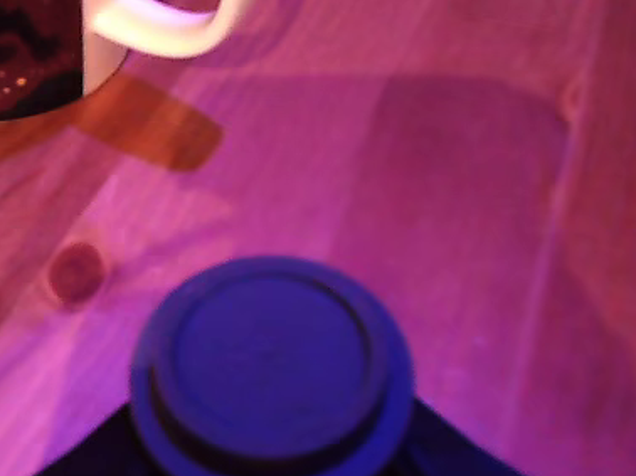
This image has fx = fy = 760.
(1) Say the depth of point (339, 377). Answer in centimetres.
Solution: 8.8 cm
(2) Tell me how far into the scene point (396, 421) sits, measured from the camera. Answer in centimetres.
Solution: 9.0 cm
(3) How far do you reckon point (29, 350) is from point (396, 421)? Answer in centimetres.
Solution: 8.0 cm
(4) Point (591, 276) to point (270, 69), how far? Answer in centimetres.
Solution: 9.0 cm
